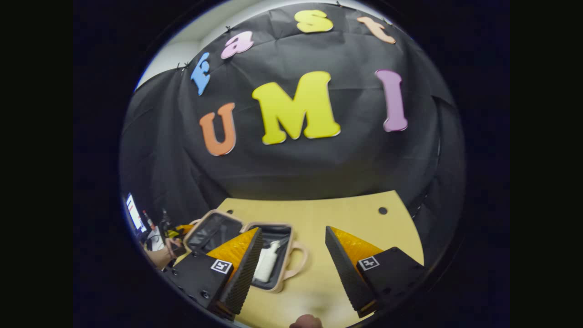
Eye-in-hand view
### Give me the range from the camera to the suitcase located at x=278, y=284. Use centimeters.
That's 34 centimeters.

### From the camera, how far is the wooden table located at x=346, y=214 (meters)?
Roughly 0.65 meters.

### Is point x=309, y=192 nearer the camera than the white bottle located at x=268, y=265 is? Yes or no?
No.

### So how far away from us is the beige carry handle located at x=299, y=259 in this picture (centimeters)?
Approximately 47 centimeters.

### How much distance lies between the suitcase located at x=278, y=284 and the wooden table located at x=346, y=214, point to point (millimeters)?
Best guess: 463 millimeters.

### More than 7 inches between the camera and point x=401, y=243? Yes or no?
Yes.

